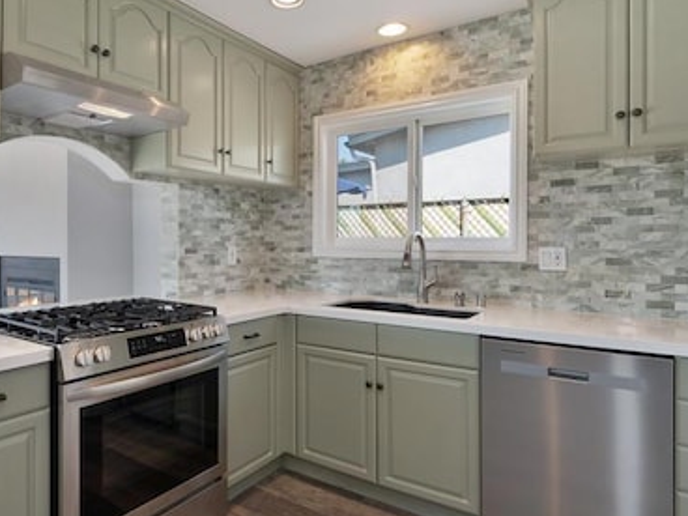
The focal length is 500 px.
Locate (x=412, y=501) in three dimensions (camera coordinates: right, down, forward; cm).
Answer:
(29, 111, 238)

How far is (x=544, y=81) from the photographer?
2.23 metres

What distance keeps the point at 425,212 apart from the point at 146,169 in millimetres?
1558

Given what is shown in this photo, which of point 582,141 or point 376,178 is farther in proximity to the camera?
point 376,178

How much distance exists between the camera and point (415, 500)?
237cm

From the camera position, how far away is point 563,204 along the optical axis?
2.55 metres

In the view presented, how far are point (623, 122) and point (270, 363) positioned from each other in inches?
72.1

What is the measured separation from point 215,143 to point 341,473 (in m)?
1.81

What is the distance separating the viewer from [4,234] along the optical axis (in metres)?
4.83

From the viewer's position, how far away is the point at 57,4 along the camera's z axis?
1.77 metres

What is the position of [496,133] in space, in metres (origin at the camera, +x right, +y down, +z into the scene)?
(0.77, -0.65, 2.76)

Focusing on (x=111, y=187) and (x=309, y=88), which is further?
(x=111, y=187)

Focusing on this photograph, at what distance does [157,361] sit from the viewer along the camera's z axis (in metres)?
1.79

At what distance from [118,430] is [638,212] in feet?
7.58

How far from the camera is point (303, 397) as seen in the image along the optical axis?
2582 millimetres

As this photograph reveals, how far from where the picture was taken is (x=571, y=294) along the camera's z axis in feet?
8.35

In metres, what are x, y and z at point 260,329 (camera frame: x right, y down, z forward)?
(-0.42, 0.35, 2.44)

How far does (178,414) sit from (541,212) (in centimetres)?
193

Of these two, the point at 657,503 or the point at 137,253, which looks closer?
the point at 657,503

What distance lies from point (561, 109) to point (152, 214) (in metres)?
2.14

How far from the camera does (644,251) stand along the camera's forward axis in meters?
2.38

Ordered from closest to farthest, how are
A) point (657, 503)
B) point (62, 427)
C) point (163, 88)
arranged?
point (62, 427)
point (657, 503)
point (163, 88)

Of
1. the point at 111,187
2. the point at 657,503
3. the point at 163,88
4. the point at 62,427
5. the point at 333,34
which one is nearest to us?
the point at 62,427
